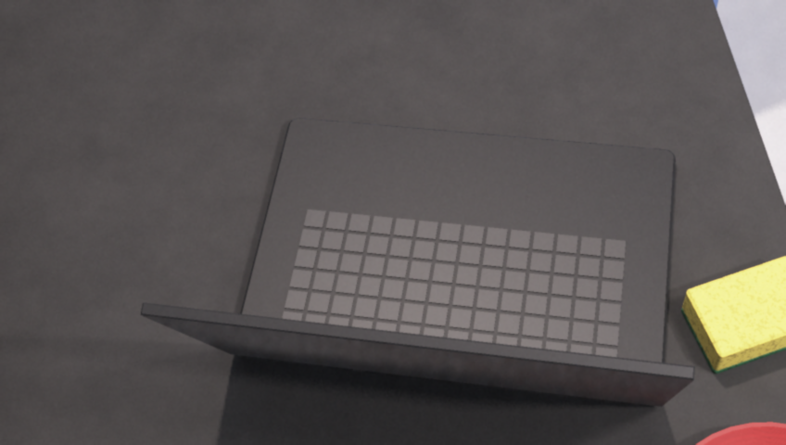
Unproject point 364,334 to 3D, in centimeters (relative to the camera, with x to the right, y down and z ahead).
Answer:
(-1.7, 6.7, 68.5)

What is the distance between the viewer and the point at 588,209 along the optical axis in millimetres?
937

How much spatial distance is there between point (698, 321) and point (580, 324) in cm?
8.8

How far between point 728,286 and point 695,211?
9.5 centimetres

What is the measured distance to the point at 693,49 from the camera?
102.2 cm

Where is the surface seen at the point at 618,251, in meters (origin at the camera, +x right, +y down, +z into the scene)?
(0.180, 0.023, 0.914)

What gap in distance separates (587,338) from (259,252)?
27.5cm

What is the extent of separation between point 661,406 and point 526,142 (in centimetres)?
25.5

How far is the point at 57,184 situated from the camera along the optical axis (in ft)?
3.323

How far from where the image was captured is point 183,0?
3.632ft

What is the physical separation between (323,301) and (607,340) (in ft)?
0.737

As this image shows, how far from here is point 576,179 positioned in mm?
952

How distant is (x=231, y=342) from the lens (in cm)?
80.7

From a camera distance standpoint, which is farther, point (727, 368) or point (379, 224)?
point (379, 224)

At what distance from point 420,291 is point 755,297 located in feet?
0.840

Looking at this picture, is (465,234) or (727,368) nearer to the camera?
(727,368)

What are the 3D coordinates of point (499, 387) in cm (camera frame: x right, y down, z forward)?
(8.1, 12.6, 87.5)

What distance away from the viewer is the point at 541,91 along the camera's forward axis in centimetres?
101.5

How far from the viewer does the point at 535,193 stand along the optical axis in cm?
94.9

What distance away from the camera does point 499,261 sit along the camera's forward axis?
0.919 meters
